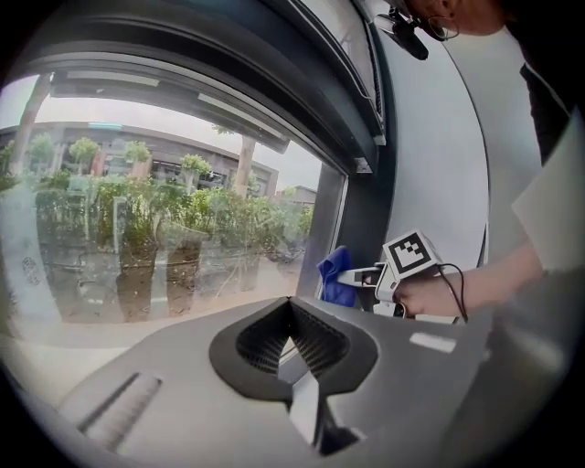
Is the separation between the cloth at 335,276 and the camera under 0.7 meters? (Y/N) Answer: Y.
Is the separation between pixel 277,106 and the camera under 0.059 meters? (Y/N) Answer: N.
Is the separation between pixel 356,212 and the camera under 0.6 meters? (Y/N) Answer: Y.
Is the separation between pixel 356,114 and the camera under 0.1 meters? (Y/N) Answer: N.
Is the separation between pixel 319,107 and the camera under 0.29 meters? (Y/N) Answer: Y.
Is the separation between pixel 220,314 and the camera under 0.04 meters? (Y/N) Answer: N.
